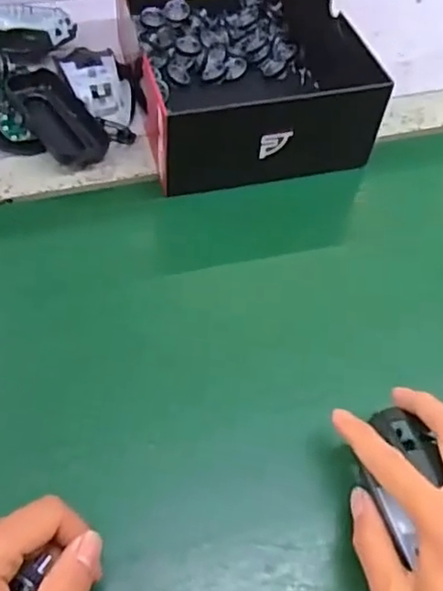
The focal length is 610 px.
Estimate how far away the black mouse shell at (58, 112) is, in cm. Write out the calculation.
Endpoints: (19, 72), (95, 164)
Physical size ≈ 10.9 cm
Size in the image = √((95 - 19)² + (164 - 72)²) = 119 px
Distance from the camera = focal length × physical size / size in the image = 610 × 10.9 / 119 = 55.9 cm
